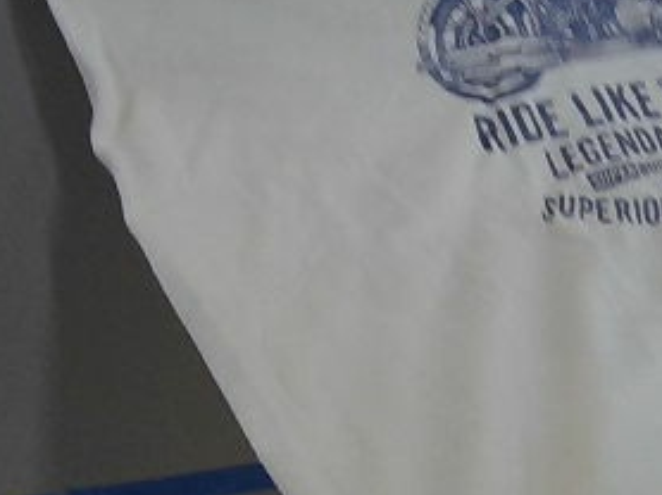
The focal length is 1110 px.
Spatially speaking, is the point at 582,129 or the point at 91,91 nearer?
the point at 91,91

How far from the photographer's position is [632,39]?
0.416 m

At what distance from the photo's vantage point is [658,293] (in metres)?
0.380

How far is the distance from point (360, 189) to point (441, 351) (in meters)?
0.065

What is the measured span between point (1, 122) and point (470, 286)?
0.162 m

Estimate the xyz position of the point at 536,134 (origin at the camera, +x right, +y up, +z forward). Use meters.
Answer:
(0.074, 0.041, 0.403)

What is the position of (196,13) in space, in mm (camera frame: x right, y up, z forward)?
(-45, 78, 385)

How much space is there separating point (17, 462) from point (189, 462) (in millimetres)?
55

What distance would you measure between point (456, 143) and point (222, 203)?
0.285 ft

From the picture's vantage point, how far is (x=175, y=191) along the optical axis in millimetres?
361

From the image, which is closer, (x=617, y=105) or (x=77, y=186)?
(x=77, y=186)

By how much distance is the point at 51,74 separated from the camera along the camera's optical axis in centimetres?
37.8

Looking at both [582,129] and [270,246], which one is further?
[582,129]

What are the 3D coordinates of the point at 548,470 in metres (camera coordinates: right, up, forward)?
(0.065, -0.066, 0.323)

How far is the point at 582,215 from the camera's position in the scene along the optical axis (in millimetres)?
392

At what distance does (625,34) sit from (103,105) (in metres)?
0.192

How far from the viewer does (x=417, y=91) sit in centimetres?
39.7

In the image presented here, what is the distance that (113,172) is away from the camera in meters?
0.360

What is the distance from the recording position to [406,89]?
1.300 feet

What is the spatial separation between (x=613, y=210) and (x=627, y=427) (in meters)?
0.090

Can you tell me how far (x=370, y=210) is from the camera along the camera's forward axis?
1.218 ft
